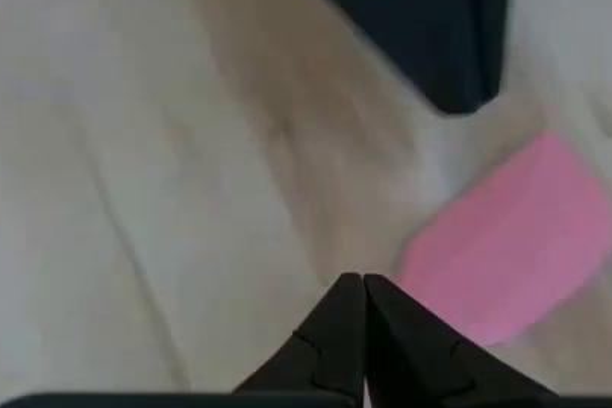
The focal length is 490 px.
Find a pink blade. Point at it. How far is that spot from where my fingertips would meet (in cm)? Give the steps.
Where the fingertips would meet: at (365, 292), depth ≈ 10.9 cm
Pink blade: at (514, 246), depth ≈ 13.4 cm
Forward = object depth − fingertip depth = 13.4 − 10.9 = 2.5 cm
Right of the fingertips ≈ 4.3 cm
Down from the fingertips ≈ -0.8 cm
Distance = √(forward² + right² + down²) = √(2.5² + 4.3² + (-0.8)²) = 5.0 cm
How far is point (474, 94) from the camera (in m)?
0.097
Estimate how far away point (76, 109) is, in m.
0.140
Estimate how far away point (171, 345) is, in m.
0.135
